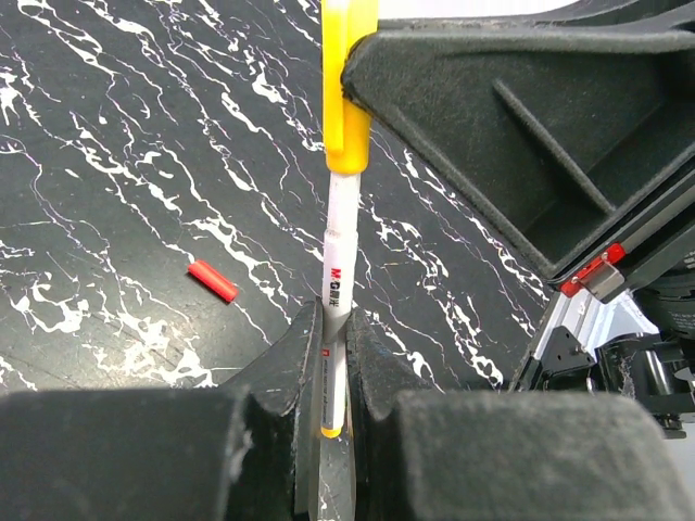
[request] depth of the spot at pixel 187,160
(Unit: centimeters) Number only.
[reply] 37.7
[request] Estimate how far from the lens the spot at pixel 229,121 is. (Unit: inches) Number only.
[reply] 16.5
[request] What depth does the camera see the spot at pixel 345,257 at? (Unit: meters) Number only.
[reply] 0.125
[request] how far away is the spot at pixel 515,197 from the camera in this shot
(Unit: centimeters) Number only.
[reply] 11.6
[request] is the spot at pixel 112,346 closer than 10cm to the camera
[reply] No
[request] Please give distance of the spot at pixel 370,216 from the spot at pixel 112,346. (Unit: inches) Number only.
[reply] 10.8
